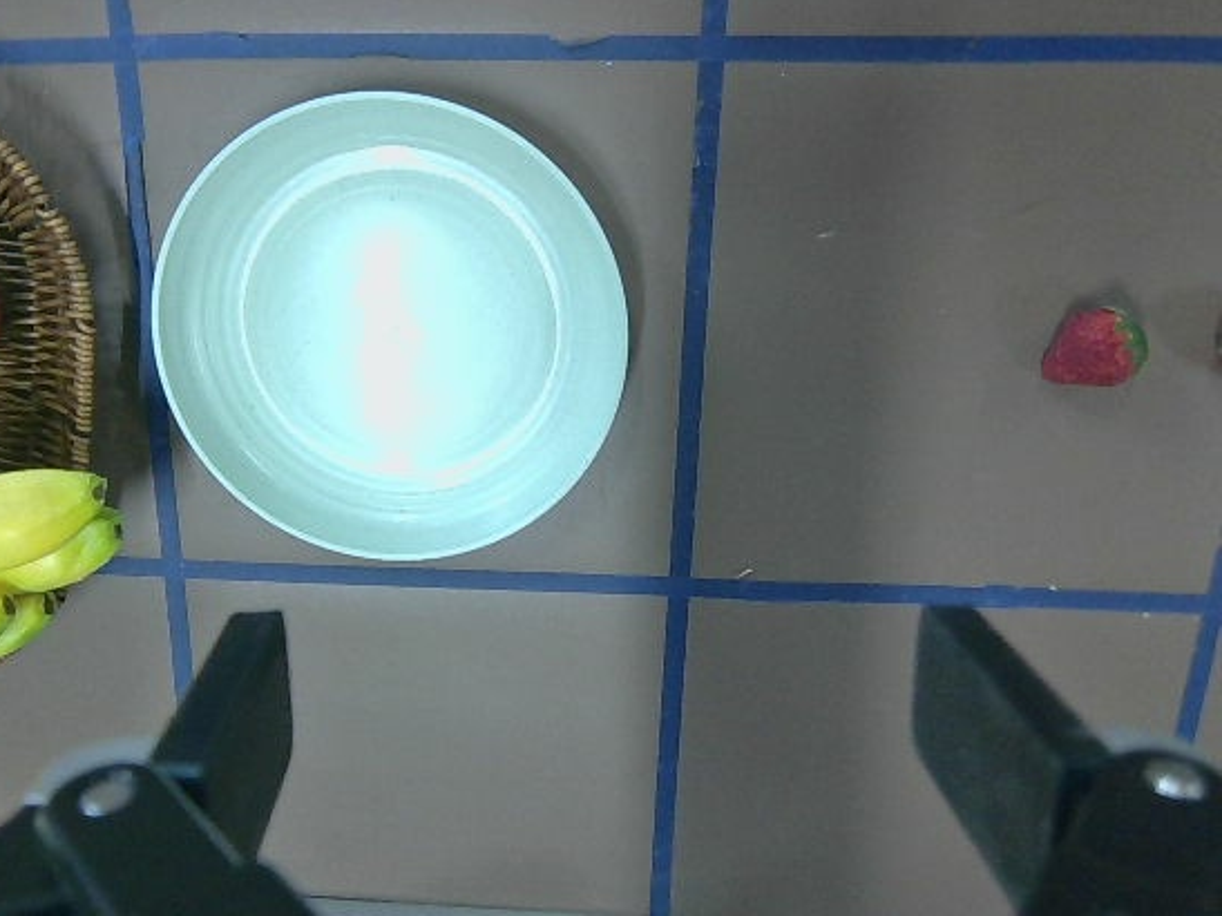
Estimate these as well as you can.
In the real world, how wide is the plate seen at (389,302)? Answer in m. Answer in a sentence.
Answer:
It measures about 0.197 m.
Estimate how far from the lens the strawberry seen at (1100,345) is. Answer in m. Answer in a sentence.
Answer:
It's 0.412 m away.
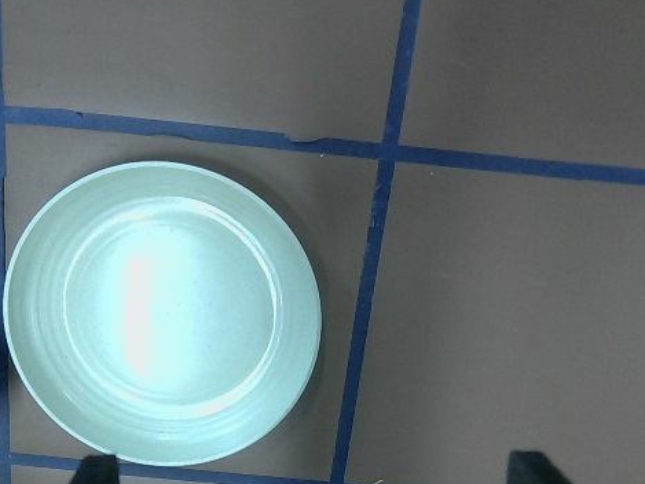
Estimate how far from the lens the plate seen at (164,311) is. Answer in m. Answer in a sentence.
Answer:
It's 0.418 m away.
